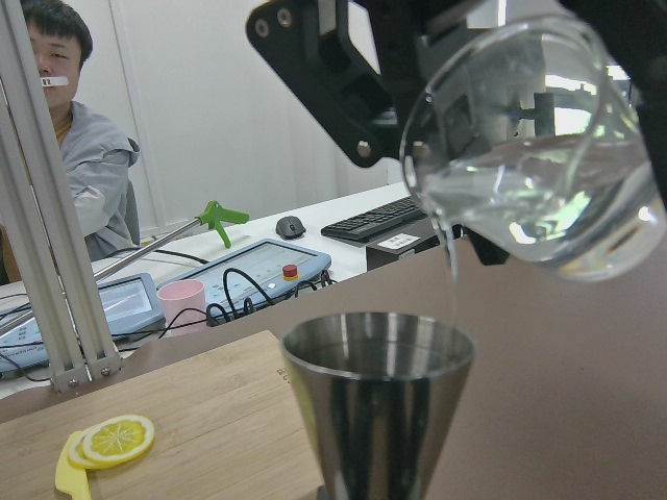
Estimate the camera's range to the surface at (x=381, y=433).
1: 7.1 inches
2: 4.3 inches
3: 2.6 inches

2

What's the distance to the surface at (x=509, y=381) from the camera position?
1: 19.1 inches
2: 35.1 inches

1

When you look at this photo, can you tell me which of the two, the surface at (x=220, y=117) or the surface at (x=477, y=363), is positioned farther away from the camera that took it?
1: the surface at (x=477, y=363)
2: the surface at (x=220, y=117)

2

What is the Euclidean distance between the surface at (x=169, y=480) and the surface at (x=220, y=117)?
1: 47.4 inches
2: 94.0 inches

2

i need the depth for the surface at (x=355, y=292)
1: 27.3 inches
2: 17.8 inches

1

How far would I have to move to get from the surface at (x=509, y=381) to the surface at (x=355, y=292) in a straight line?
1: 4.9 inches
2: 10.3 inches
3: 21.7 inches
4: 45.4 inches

2

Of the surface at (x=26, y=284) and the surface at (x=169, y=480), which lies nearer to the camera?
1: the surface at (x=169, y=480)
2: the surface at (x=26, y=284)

1

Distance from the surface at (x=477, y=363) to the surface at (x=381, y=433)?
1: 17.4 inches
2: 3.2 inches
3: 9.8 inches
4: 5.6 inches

1

